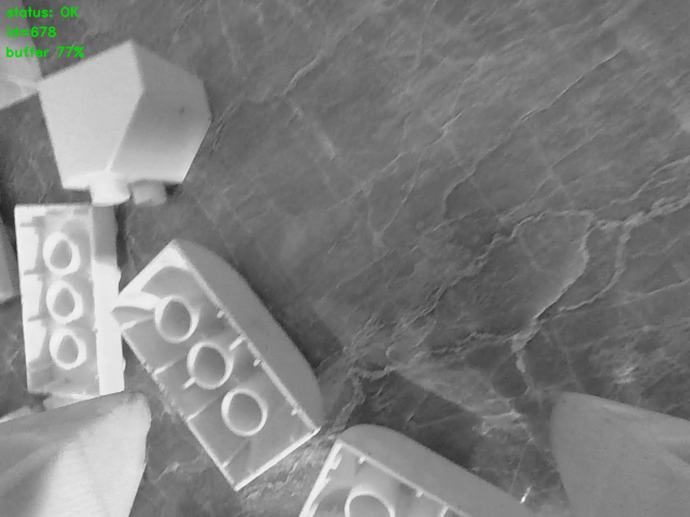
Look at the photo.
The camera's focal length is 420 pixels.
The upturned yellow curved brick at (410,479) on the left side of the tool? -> No.
